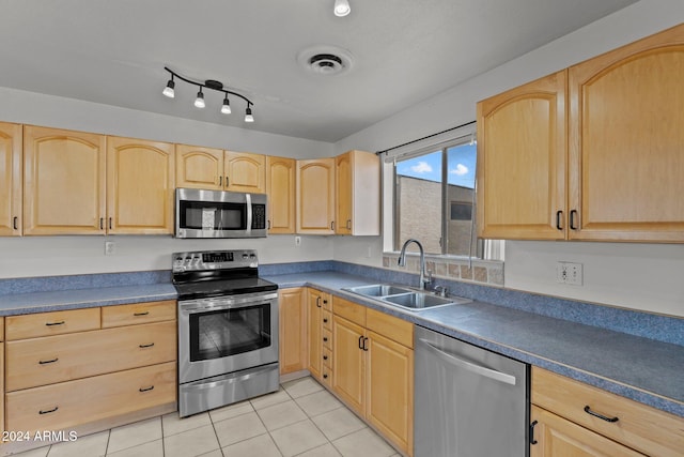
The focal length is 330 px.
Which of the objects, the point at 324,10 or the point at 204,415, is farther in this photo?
the point at 204,415

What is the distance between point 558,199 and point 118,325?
9.03 feet

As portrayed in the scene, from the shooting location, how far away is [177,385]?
244cm

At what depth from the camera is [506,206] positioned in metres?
1.66

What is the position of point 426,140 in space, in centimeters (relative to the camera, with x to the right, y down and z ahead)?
(68, -70, 262)

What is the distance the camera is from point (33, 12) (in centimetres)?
157

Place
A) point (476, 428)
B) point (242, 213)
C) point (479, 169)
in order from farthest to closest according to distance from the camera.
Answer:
point (242, 213), point (479, 169), point (476, 428)

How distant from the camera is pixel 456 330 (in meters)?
1.58

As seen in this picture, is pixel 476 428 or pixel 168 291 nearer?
pixel 476 428

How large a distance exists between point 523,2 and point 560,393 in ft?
5.44

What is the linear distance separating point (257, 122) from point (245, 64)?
1.13 meters

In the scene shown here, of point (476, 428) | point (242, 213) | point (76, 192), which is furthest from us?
point (242, 213)

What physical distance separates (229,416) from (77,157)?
218cm

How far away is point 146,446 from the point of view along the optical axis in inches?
81.9

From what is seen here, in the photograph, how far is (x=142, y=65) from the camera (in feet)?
6.75

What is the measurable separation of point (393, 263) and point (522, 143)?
5.23ft

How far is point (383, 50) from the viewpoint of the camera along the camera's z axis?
190 cm

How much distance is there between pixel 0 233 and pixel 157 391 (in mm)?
1470

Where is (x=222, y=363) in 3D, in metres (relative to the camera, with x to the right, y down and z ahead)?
(-0.92, 1.04, 2.54)

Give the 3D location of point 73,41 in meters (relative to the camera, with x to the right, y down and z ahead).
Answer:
(-1.48, -1.03, 1.80)

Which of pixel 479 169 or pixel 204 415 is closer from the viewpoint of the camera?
pixel 479 169

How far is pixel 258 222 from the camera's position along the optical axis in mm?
3018

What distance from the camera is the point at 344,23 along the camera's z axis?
64.8 inches
